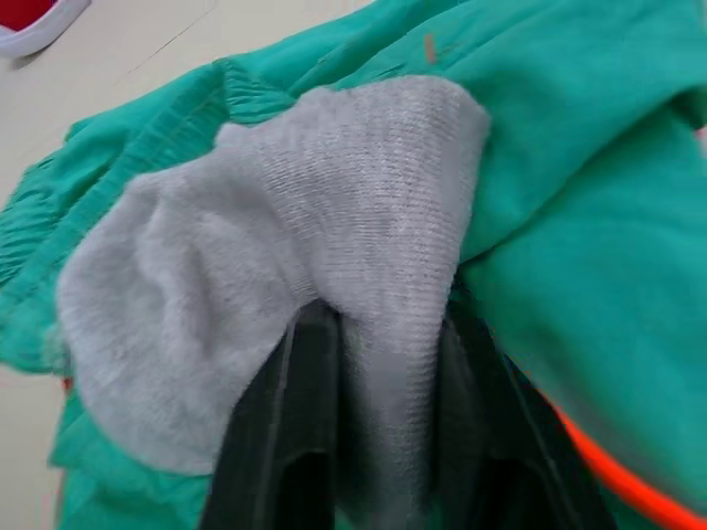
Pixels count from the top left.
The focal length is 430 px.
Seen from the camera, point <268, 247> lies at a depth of 9.3 cm.
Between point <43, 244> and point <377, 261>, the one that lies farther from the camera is point <43, 244>.
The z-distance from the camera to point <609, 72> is 7.9 cm.
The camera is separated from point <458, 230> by 8.0 cm.
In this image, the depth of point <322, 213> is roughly 8.0 cm.
